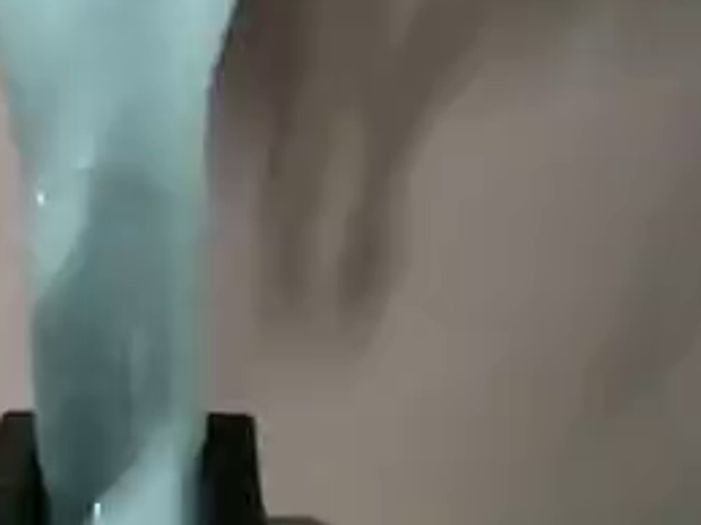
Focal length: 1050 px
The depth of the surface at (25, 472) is 13.1 cm.
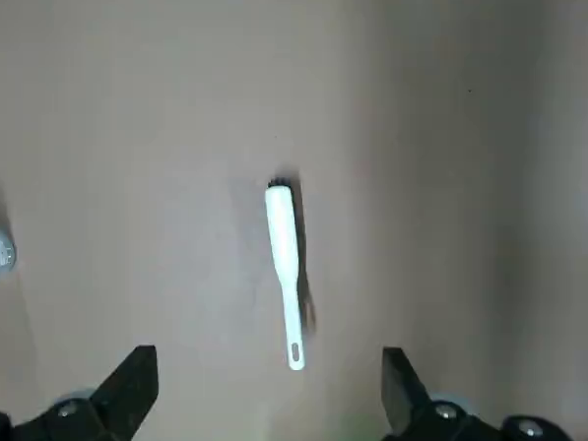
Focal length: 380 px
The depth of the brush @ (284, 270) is 57.4 cm.
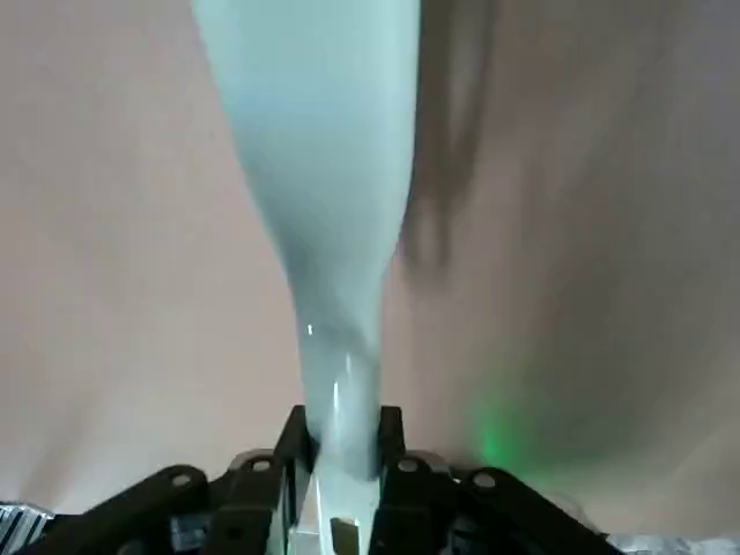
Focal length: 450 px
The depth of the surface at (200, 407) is 38.3 cm.
